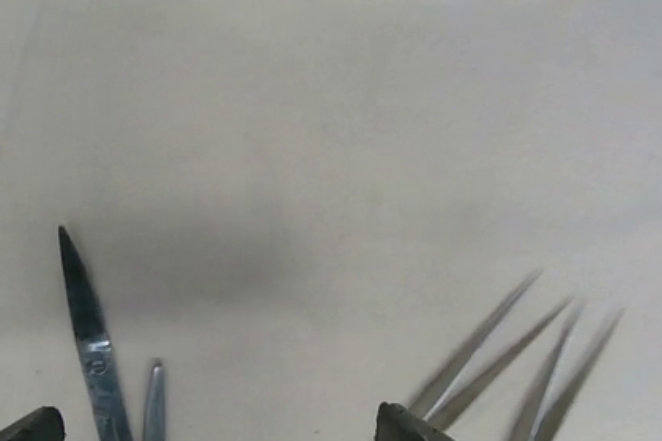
If you want to line up with the scissors at [155, 429], is it a left or a right move? Answer: Left for the scissors at [155, 429].
Approach-axis distance from fingertips to the scissors at [155, 429], please. Roughly is fine. Answer: That'd be 3 cm.
